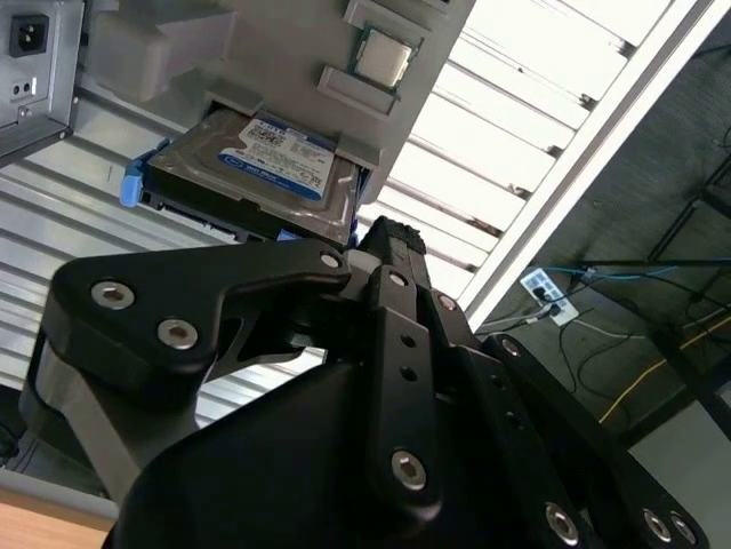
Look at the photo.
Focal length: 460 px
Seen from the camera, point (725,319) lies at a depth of 137.9 cm.
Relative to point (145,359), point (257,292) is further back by 2.8 cm.
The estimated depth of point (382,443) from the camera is 6.5 cm.
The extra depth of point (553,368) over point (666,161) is 39.5 cm.
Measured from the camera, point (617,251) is 131.6 cm away.
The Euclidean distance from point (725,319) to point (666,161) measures 57.8 cm.
